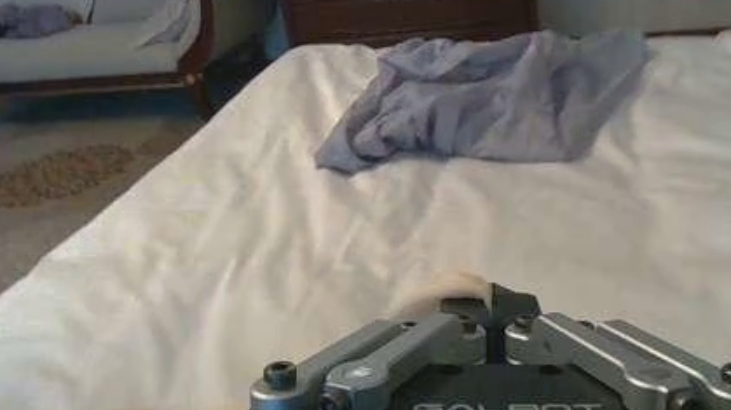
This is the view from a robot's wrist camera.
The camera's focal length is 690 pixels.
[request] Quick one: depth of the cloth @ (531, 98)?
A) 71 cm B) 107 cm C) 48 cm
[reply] B)
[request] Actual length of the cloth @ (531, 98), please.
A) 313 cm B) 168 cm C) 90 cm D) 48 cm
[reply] D)
